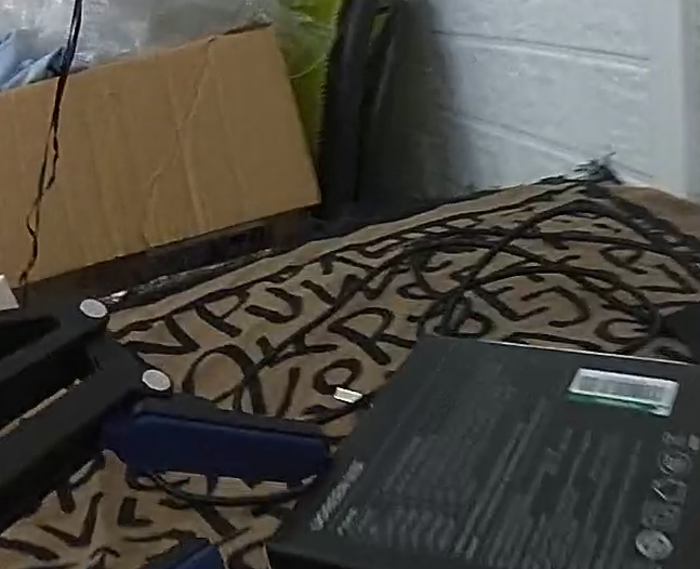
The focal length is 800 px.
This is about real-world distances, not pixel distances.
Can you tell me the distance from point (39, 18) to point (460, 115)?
0.349 meters

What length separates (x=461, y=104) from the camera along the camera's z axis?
0.608m

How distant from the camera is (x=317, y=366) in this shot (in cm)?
31.0

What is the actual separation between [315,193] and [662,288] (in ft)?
1.056

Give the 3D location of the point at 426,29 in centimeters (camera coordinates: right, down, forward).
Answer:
(5.8, -21.1, 63.8)

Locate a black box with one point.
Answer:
(511, 487)

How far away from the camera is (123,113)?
0.566 metres

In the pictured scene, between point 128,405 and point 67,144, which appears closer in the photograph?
point 128,405

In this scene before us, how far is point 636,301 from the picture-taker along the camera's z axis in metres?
0.316

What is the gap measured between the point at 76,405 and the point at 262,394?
0.349ft

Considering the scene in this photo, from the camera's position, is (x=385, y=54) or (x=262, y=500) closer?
(x=262, y=500)

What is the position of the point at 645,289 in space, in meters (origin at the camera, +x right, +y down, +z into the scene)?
(0.124, 0.001, 0.324)

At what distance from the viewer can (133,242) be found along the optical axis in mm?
556

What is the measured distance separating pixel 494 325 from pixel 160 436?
0.161 meters

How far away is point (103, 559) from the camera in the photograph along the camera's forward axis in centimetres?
22.9

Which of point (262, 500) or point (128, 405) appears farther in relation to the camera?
point (262, 500)

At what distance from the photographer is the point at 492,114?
55.9 cm

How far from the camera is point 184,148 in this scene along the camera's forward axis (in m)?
0.572
